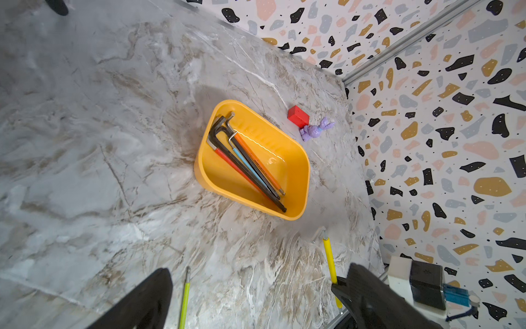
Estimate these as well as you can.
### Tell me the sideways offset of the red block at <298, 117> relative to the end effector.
right by 10.3cm

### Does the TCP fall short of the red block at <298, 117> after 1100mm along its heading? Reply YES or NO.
NO

